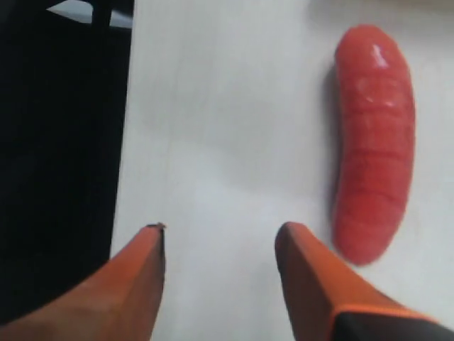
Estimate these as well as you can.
1. Looking at this picture, how long is the red sausage at (377, 102)? Answer in a sentence.
Judging from the image, the red sausage at (377, 102) is about 10.2 cm long.
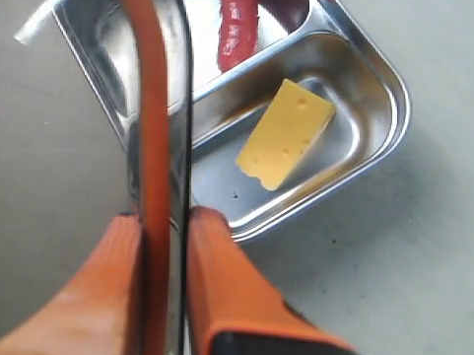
2. Looking at this picture, how long is the yellow cheese at (294, 120)? Answer in a sentence.
Judging from the image, the yellow cheese at (294, 120) is about 6.5 cm long.
